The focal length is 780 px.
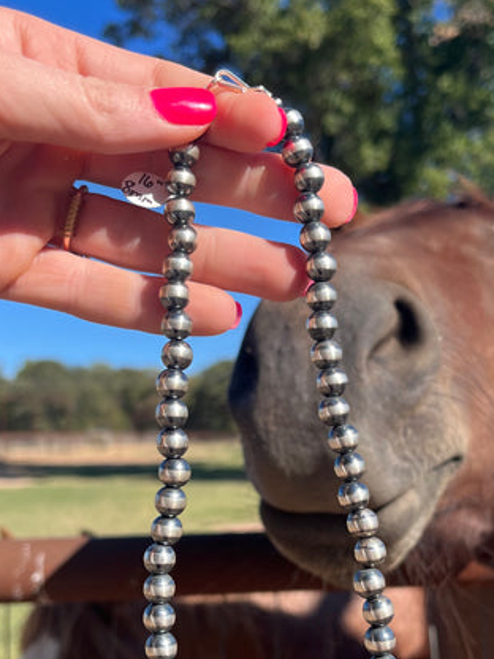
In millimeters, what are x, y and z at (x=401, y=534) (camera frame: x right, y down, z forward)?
(242, 320, 1187)

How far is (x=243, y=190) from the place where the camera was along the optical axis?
3.79 ft

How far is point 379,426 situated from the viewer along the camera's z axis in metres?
1.19

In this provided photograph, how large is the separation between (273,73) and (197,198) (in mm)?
14959

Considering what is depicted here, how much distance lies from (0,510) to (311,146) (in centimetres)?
1590

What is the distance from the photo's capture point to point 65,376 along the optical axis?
44384 millimetres

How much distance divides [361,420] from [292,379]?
0.12 metres

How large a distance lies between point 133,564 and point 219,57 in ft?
51.9

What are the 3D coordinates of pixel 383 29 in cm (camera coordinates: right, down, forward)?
(244, -526, 1443)

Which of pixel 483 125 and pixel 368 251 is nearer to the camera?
pixel 368 251

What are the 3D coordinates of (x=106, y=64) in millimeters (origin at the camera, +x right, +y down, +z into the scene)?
(-194, -365, 1143)

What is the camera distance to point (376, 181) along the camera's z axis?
51.3ft

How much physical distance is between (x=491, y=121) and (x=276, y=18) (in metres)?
4.59

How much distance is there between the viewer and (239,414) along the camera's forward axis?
1.18 meters

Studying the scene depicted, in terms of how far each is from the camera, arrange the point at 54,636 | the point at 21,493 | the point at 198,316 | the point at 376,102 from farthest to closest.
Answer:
the point at 21,493 → the point at 376,102 → the point at 54,636 → the point at 198,316

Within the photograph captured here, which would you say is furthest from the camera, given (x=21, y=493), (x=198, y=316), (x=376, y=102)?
(x=21, y=493)

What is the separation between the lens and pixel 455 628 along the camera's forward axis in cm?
164

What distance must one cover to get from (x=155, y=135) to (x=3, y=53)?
21cm

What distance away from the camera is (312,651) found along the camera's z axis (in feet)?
6.15

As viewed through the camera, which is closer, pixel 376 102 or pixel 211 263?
pixel 211 263

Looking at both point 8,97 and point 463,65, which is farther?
point 463,65

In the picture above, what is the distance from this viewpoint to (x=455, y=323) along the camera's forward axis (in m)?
1.44

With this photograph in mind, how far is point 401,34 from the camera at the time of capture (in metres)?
15.8
